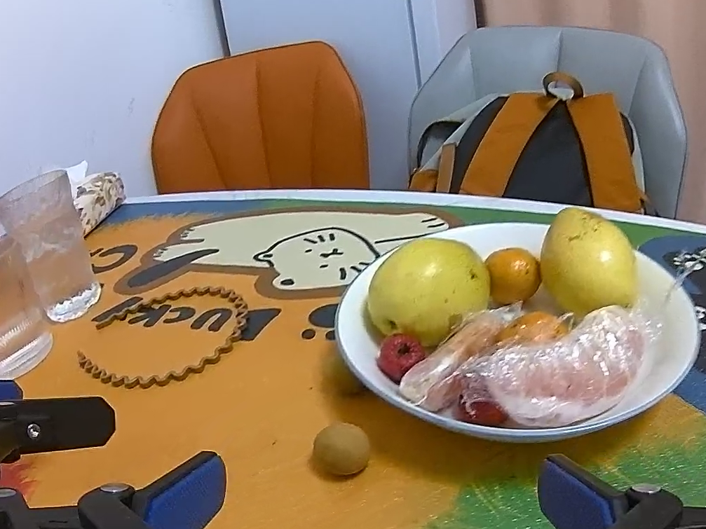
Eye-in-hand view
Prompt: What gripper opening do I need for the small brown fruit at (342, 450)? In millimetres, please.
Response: 29

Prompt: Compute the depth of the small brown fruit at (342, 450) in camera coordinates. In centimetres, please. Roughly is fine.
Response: 24

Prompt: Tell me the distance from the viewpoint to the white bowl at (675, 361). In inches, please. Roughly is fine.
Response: 9

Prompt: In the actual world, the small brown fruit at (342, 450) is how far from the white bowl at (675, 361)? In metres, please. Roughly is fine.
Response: 0.17

